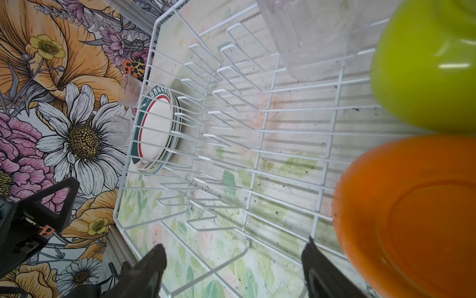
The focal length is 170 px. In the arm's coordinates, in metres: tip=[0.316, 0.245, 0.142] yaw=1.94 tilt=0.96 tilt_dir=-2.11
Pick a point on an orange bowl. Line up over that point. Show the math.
Orange bowl: pixel (404, 203)
Spot straight below the gripper: (307, 226)
Gap right in the picture: about 0.077 m
Gap up in the picture: about 0.025 m
Picture right, in the arm's axes = (cos(yaw), sin(yaw)) = (cos(1.94), sin(1.94)) = (-0.361, 0.933)
Picture up, in the arm's axes = (-sin(yaw), cos(yaw)) = (-0.933, -0.361)
Move = gap right * picture right + gap up * picture up = 0.077 * (-0.361, 0.933) + 0.025 * (-0.933, -0.361) = (-0.051, 0.063) m
New position = tip + move = (0.316, 0.245) + (-0.051, 0.063) = (0.265, 0.308) m
Length of the move = sqrt((-0.051)^2 + 0.063^2) = 0.081 m
Lined up to begin with (within 0.02 m)? 0.081 >= 0.02, so no
